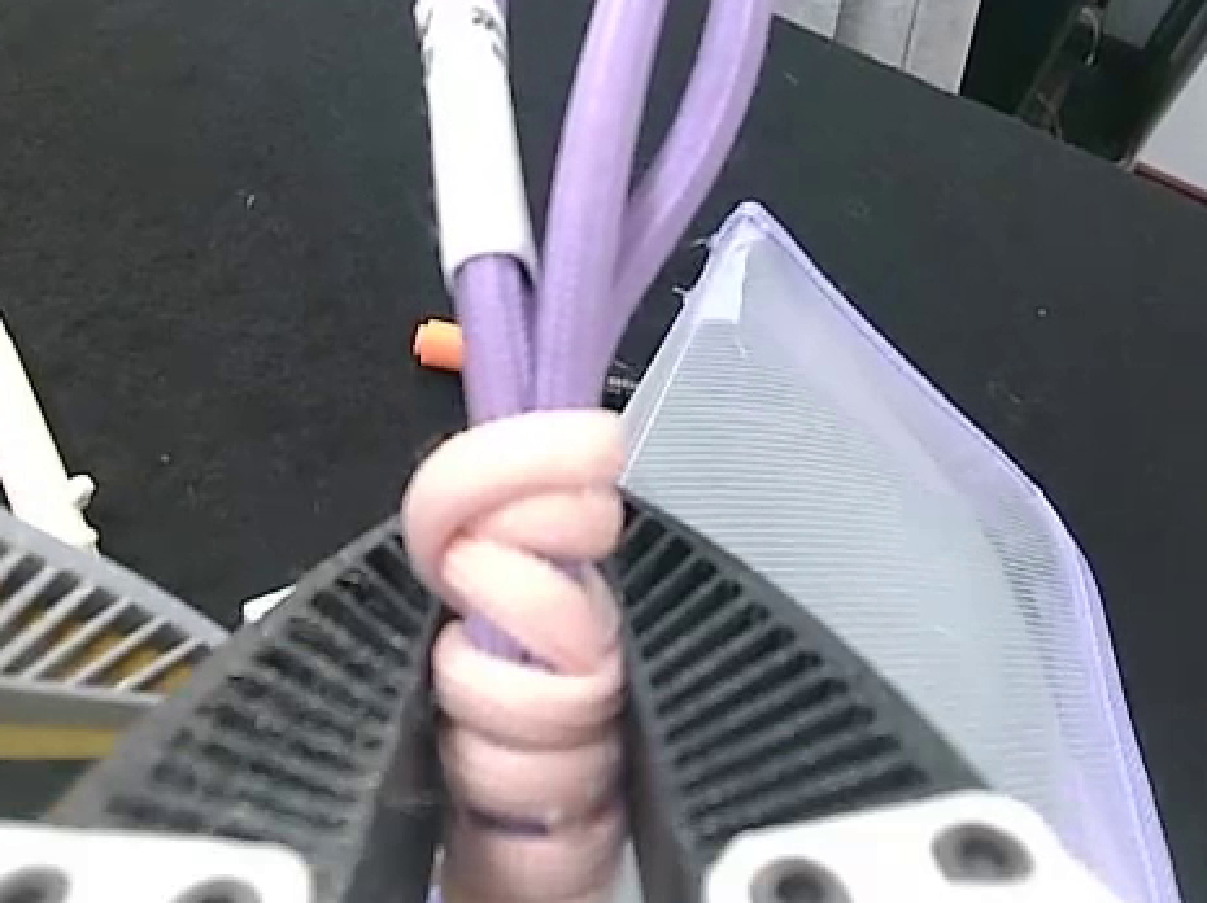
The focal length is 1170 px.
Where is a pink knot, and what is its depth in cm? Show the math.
Position in the image: (512, 566)
Endpoints: (435, 669), (622, 667)
Size in pixels = √((622 - 435)² + (669 - 667)²) = 187 px
True size ≈ 1.6 cm
Depth = focal length · true size / size in pixels = 1170 · 1.6 / 187 = 10.0 cm
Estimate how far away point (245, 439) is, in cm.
27.5
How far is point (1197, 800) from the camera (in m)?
0.26
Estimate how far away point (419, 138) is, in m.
0.36
